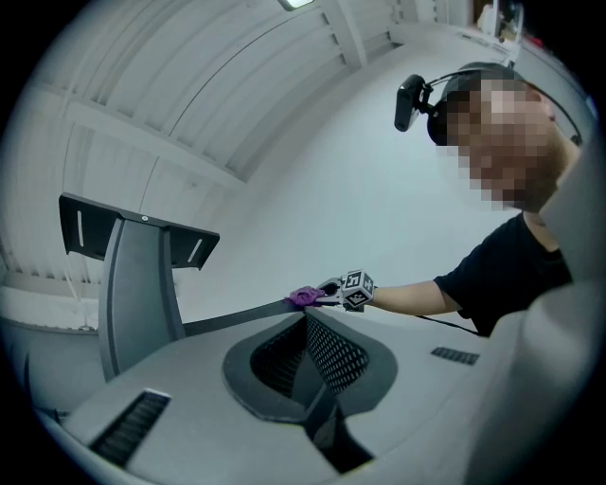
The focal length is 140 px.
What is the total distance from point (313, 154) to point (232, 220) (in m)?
0.88

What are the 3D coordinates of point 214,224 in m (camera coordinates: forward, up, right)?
(1.306, 0.171, -0.922)

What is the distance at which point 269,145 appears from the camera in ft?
3.75

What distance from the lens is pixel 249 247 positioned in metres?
1.08

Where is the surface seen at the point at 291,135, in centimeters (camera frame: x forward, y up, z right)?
(106.5, 90.8, -11.8)

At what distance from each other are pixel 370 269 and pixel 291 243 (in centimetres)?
51.8

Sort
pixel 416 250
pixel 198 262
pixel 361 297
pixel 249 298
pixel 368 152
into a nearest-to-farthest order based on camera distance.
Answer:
1. pixel 198 262
2. pixel 361 297
3. pixel 416 250
4. pixel 368 152
5. pixel 249 298

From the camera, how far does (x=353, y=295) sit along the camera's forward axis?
1.192 feet

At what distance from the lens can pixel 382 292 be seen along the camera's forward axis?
15.00 inches

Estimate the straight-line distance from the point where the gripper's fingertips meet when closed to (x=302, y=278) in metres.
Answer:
0.80

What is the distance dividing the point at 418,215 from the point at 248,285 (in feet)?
4.10

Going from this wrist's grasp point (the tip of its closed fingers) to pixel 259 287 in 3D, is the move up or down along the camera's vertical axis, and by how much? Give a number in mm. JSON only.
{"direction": "down", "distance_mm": 296}

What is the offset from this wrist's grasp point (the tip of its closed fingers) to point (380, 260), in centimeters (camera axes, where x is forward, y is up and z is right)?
(61.3, -5.7, 40.5)

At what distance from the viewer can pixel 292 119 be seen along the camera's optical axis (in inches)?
42.90

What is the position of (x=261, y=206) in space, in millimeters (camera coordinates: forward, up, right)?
(1078, 267, -338)

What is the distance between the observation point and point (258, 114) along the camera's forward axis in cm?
94.4

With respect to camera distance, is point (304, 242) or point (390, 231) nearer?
point (390, 231)

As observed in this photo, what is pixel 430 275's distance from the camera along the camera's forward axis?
0.61 meters

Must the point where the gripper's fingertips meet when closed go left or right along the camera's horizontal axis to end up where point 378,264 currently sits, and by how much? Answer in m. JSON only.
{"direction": "right", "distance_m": 0.395}

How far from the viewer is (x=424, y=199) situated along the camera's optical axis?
655 millimetres

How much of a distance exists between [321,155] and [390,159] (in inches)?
18.50

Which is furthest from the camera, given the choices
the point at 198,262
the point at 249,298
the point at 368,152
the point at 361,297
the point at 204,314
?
the point at 204,314

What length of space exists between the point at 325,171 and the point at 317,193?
16.7 centimetres

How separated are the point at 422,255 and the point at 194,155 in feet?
5.24

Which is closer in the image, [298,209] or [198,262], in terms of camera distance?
[198,262]

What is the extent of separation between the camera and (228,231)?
120.3 centimetres

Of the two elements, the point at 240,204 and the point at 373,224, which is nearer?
the point at 373,224
